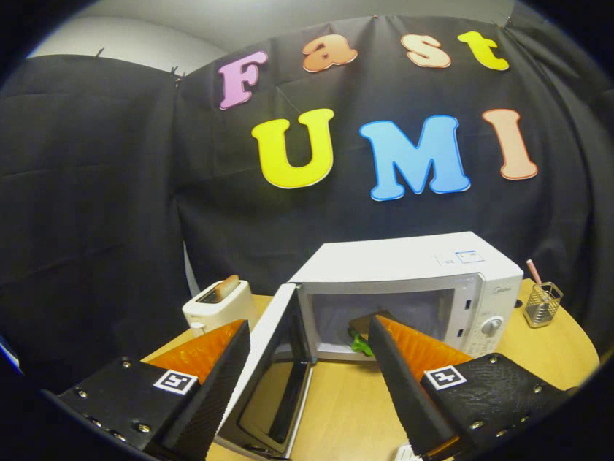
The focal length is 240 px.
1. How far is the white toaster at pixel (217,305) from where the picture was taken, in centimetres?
50.0 centimetres
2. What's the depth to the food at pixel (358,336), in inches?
17.5 inches
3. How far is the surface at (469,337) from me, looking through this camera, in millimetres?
295 millimetres
